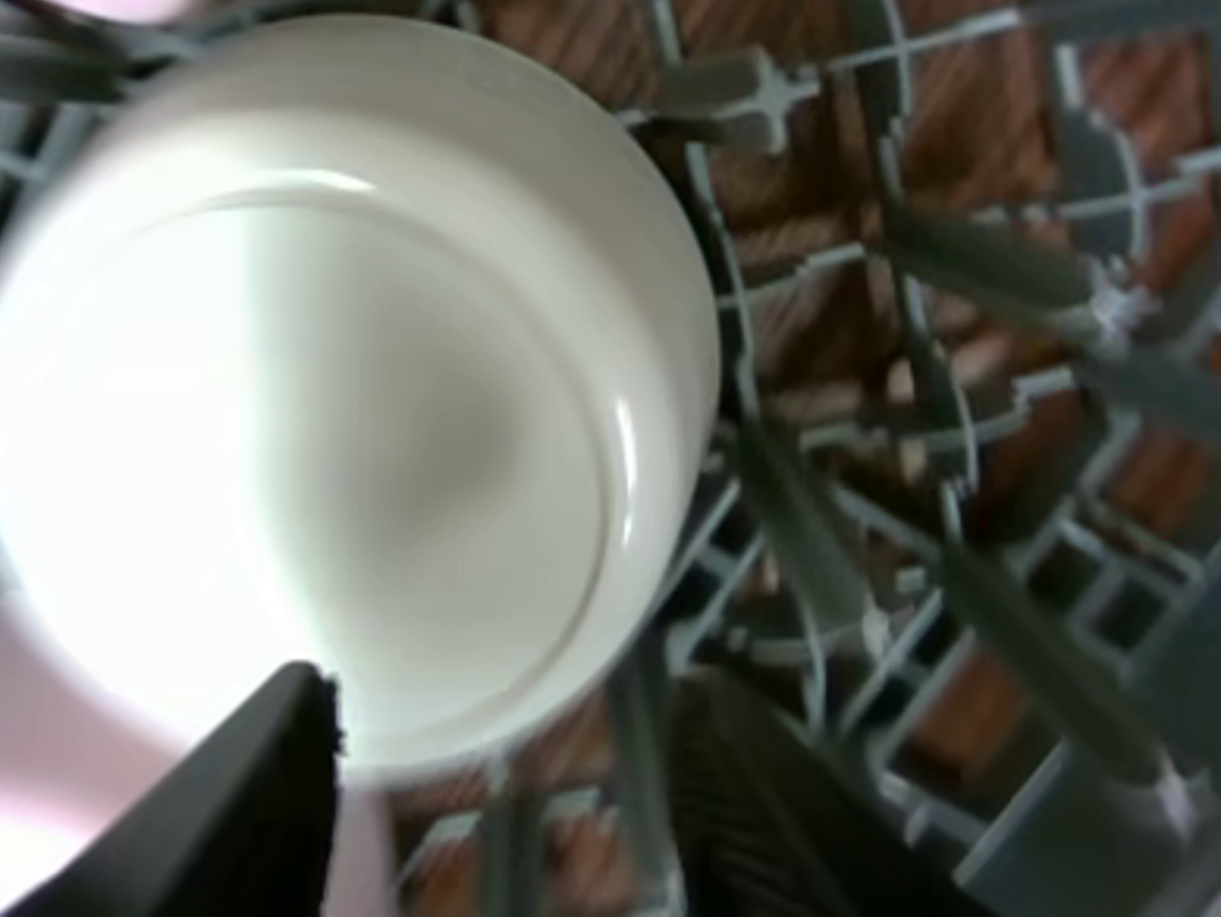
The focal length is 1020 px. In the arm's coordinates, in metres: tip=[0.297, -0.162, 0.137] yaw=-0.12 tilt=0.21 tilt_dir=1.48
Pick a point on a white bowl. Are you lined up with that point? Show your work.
White bowl: at (337, 365)
Where the gripper would land: (501, 544)
Error right in the picture ~ -0.020 m
Error up in the picture ~ 0.025 m
Picture right, in the arm's axes = (cos(yaw), sin(yaw)) = (cos(-0.12), sin(-0.12)) = (0.993, -0.120)
Picture up, in the arm's axes = (-sin(yaw), cos(yaw)) = (0.120, 0.993)
Move = error right * picture right + error up * picture up = -0.020 * (0.993, -0.120) + 0.025 * (0.120, 0.993) = (-0.017, 0.027) m
Goal = tip + move = (0.297, -0.162) + (-0.017, 0.027) = (0.280, -0.135) m
Distance to move = sqrt((-0.017)**2 + 0.027**2) = 0.032 m
Lined up (within 0.02 m)? 0.032 >= 0.02, so no
